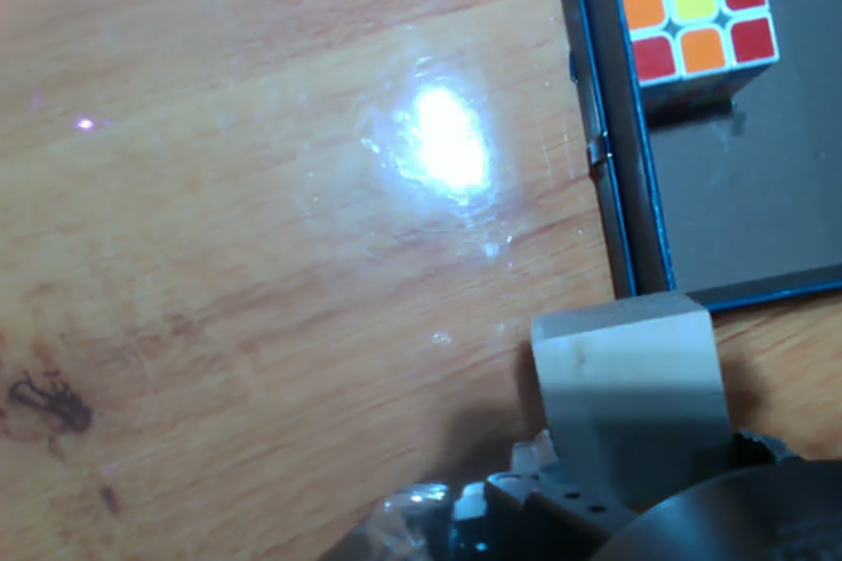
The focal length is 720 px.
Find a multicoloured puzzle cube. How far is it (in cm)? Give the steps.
Pixel: (705, 47)
Opposite edges: (634, 55), (777, 48)
Apparent size = sqrt((777 - 634)^2 + (55 - 48)^2) = 143 px
Physical size: about 5.2 cm
Distance = focal length * physical size / apparent size = 720 * 5.2 / 143 = 26.2 cm
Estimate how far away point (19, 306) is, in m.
0.298
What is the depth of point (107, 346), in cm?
30.1
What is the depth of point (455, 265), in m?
0.314
